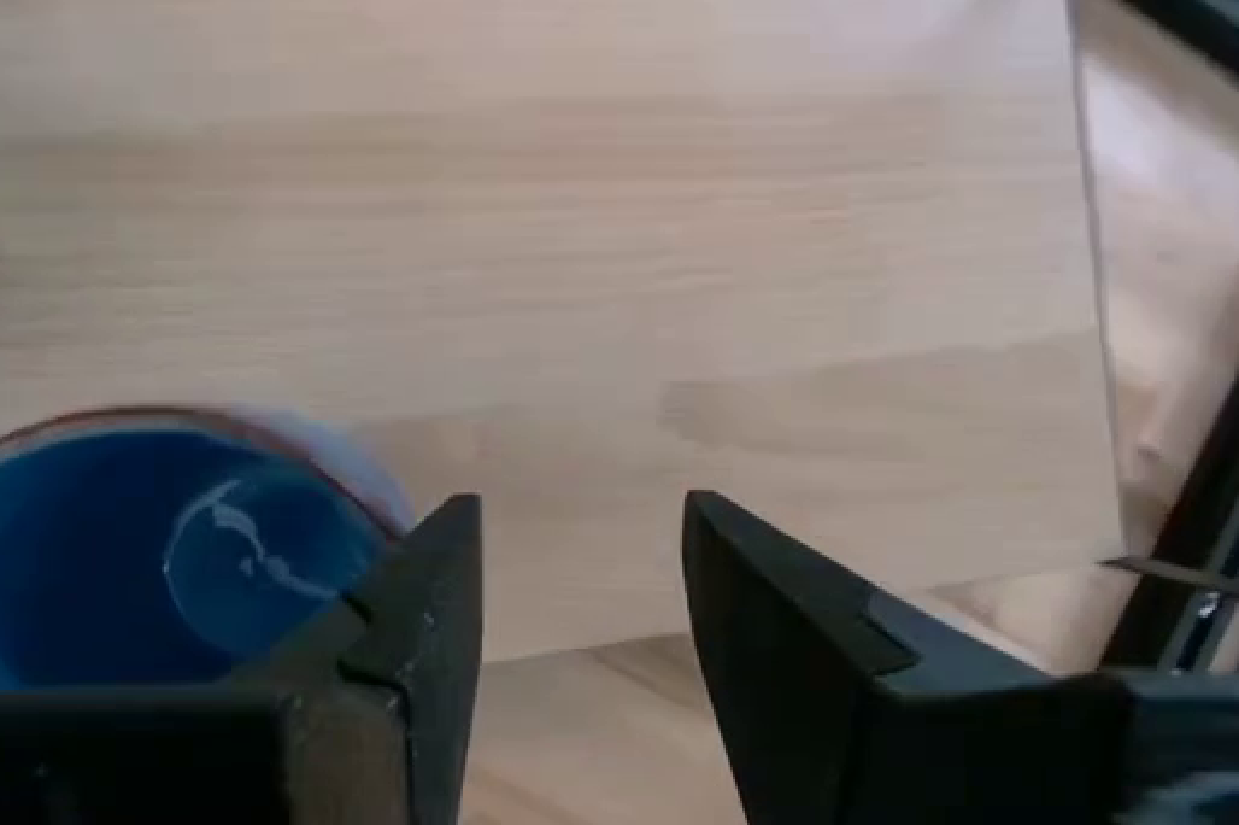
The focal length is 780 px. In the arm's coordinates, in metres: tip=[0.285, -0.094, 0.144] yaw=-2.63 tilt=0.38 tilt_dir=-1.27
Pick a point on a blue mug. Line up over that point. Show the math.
Blue mug: at (160, 604)
Where the gripper would land: (521, 459)
Error right in the image ≈ -0.089 m
Error up in the image ≈ -0.032 m
Image right, in the arm's axes = (cos(yaw), sin(yaw)) = (cos(-2.63), sin(-2.63)) = (-0.872, -0.490)
Image up, in the arm's axes = (-sin(yaw), cos(yaw)) = (0.490, -0.872)
Move = error right × image right + error up × image up = -0.089 × (-0.872, -0.490) + (-0.032) × (0.490, -0.872) = (0.062, 0.072) m
Goal = tip + move = (0.285, -0.094) + (0.062, 0.072) = (0.347, -0.022) m
Length of the move = √(0.062² + 0.072²) = 0.095 m
Lined up before the move (within 0.02 m)? 0.095 ≥ 0.02, so no
